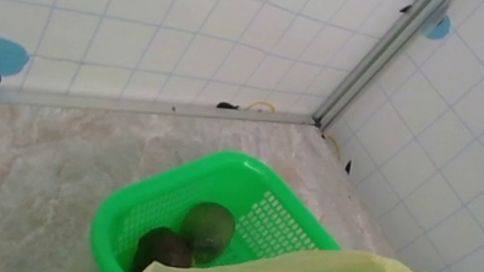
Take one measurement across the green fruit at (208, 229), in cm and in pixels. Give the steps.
True size: about 6.2 cm
Edges: (196, 205), (221, 254)
Apparent size = sqrt((221 - 196)^2 + (254 - 205)^2) = 55 px
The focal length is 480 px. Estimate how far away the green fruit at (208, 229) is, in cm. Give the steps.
Depth = focal length * true size / apparent size = 480 * 6.2 / 55 = 54.1 cm
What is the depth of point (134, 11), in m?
0.593
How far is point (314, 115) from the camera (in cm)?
98.5
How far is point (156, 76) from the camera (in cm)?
70.3
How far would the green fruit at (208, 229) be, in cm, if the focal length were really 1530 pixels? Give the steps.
Depth = focal length * true size / apparent size = 1530 * 6.2 / 55 = 172.5 cm
